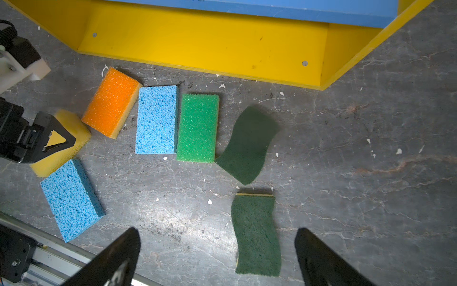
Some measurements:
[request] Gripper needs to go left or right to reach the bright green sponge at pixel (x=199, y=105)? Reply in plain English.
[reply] To bring the tool in line with the bright green sponge at pixel (x=199, y=105), nudge it left.
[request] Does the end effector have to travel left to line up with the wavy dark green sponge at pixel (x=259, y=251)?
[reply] no
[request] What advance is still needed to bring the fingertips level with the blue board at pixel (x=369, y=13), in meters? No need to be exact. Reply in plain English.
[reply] The fingertips would come level with the blue board at pixel (x=369, y=13) after a forward move of 0.12 m.
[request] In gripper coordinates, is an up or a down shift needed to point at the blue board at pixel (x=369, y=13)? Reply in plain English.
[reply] In the gripper's frame, the vertical direction toward the blue board at pixel (x=369, y=13) is up.
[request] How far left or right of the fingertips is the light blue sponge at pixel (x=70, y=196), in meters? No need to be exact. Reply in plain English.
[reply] Seen from the wrist camera, the light blue sponge at pixel (x=70, y=196) is offset from the fingertips by 0.27 m to the left.
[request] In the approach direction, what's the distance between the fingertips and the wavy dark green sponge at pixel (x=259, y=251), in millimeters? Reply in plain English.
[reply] The gripper's remaining advance to be level with the wavy dark green sponge at pixel (x=259, y=251) is 89 mm.
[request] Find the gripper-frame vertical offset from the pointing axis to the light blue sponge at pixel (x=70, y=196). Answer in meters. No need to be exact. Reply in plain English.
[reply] In the end effector's frame, the vertical correction needed to align with the light blue sponge at pixel (x=70, y=196) is 0.13 m down.
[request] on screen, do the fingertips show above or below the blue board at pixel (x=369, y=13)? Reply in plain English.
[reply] In the 2D image, the fingertips are below the blue board at pixel (x=369, y=13).
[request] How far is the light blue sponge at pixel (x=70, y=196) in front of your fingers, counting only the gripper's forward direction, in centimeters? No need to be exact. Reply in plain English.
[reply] To be level with the light blue sponge at pixel (x=70, y=196), the gripper must still advance 17 cm.
